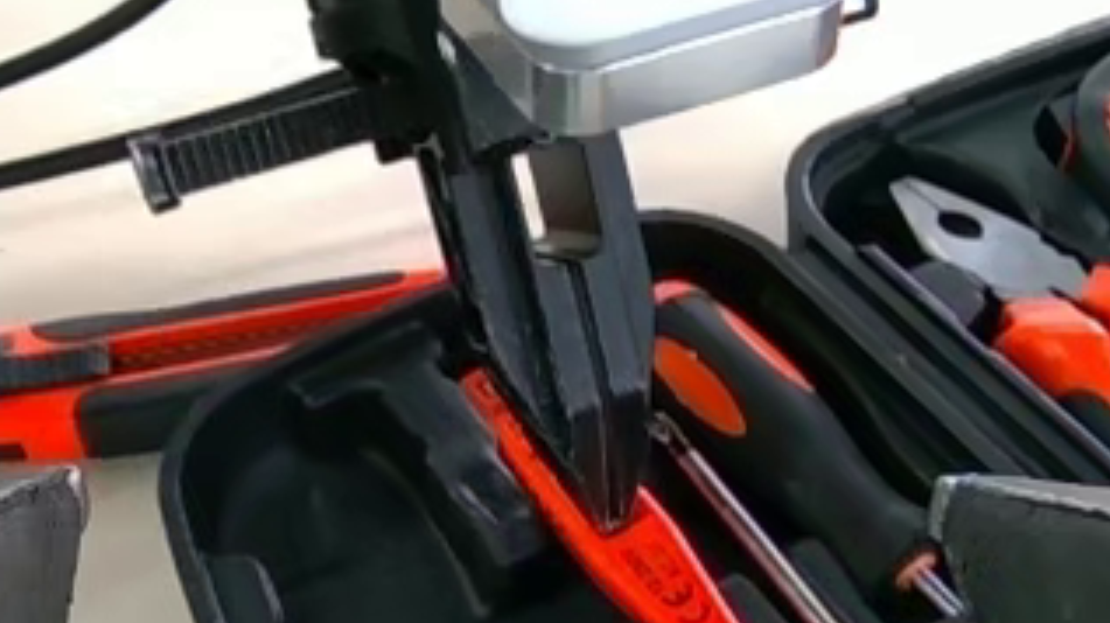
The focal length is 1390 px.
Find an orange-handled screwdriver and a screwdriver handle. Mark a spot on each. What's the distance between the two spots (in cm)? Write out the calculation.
Orange-handled screwdriver: at (642, 565), depth ≈ 24.5 cm
Screwdriver handle: at (761, 418), depth ≈ 26.3 cm
Gap across the image ≈ 3.7 cm
Depth gap = 26.3 - 24.5 = 1.8 cm
Distance = √(gap across the image² + depth gap²) = √(3.7² + 1.8²) = 4.1 cm
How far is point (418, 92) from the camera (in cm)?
21.1
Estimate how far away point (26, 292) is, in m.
0.322
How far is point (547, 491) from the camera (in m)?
0.256
